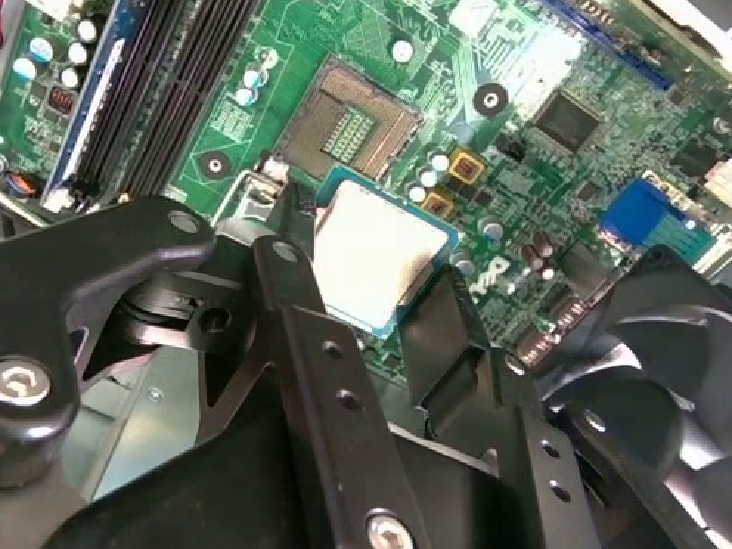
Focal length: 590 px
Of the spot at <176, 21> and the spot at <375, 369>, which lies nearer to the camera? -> spot at <176, 21>
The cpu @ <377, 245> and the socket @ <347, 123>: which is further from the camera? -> socket
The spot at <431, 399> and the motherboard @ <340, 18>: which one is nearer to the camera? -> spot at <431, 399>
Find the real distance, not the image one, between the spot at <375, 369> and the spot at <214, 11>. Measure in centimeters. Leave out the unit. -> 17.0
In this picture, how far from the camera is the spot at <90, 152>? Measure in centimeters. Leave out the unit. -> 21.4
